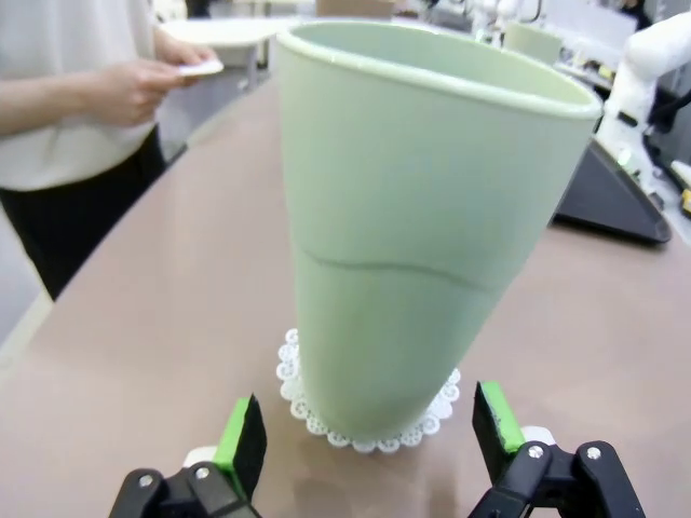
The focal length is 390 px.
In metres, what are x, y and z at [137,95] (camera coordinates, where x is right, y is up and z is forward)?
(-0.226, 0.185, 0.360)

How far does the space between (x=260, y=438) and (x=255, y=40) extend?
1109mm

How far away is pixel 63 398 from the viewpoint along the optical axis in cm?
16.2

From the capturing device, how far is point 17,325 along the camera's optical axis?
1.154 meters

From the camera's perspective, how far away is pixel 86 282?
22.5 centimetres

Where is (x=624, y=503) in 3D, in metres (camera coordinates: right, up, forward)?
(0.064, -0.055, 0.061)

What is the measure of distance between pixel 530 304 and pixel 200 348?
214mm

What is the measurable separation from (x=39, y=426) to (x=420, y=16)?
2485 millimetres

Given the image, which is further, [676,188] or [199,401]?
[676,188]

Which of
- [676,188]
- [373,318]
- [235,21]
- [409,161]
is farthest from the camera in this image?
[235,21]

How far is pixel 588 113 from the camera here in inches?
2.61

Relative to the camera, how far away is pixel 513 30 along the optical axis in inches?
17.29

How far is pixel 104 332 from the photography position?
19.8 centimetres

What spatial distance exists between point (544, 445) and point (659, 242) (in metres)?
0.379

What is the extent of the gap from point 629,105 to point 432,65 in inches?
35.39

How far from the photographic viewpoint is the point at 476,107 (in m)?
0.061

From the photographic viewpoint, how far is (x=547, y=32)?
0.424 m

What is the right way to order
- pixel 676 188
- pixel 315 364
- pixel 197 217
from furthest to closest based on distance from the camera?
pixel 676 188
pixel 197 217
pixel 315 364

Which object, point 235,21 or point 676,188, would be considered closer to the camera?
point 676,188

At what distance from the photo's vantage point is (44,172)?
370mm

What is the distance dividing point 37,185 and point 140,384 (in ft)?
1.213

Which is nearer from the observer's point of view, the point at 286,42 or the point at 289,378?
the point at 286,42

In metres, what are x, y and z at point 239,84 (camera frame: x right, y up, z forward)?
(-0.967, 1.652, 3.254)
